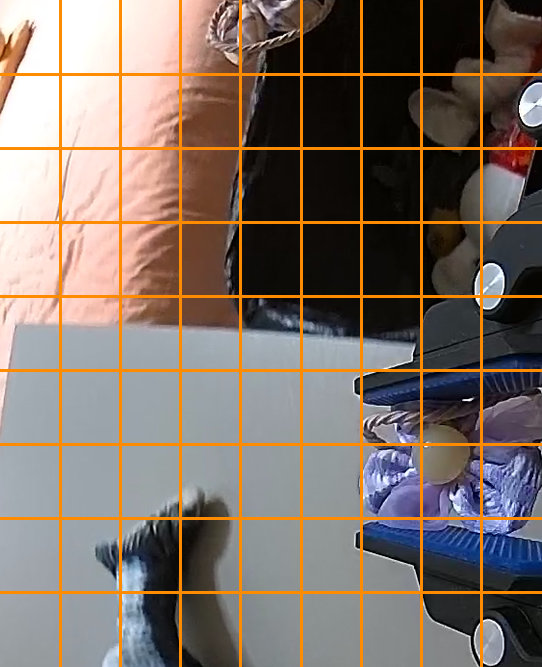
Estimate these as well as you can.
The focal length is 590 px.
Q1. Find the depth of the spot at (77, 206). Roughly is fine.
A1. 1057mm

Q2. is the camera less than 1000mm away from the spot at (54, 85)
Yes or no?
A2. No

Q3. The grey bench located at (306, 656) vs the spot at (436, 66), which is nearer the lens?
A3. The grey bench located at (306, 656)

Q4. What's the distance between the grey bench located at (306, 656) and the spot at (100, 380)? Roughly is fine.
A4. 214mm

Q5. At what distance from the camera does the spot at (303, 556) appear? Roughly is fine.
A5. 233mm

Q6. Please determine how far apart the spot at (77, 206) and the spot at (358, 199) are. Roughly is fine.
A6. 721mm

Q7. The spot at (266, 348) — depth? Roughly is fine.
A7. 271mm

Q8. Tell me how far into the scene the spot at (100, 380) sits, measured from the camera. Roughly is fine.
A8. 361mm

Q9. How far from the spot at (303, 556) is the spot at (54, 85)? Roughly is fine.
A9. 1361mm

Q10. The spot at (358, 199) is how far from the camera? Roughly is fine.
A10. 491mm

